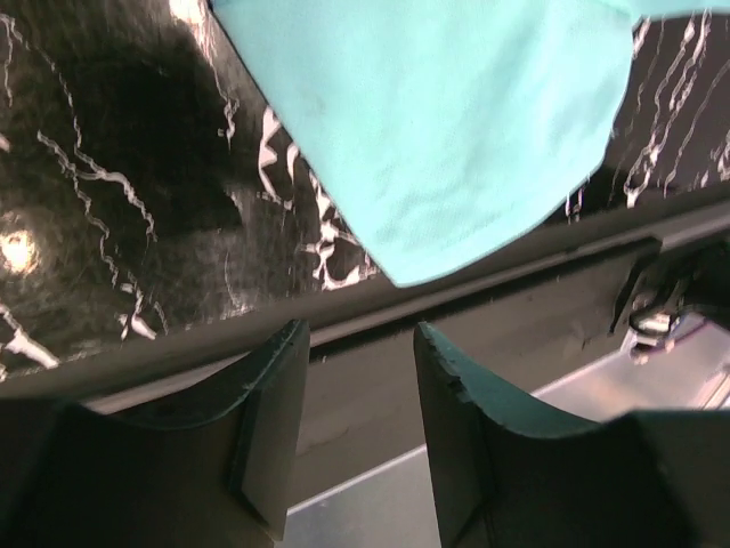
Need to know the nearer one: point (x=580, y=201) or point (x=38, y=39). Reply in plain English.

Between point (x=580, y=201) and point (x=38, y=39), the one that comes first in depth is point (x=38, y=39).

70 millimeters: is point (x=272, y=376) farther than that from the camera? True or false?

True

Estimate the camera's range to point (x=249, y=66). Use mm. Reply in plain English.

Point (x=249, y=66) lies at roughly 140 millimeters from the camera.

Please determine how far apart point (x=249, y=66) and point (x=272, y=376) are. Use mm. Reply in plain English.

Point (x=249, y=66) and point (x=272, y=376) sit about 100 millimeters from each other.

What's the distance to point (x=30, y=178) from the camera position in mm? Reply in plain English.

Point (x=30, y=178) is at a depth of 129 millimeters.

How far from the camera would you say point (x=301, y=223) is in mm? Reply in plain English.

The photo places point (x=301, y=223) at a depth of 182 millimeters.

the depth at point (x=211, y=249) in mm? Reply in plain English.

As far as I can tell, point (x=211, y=249) is 169 millimeters from the camera.

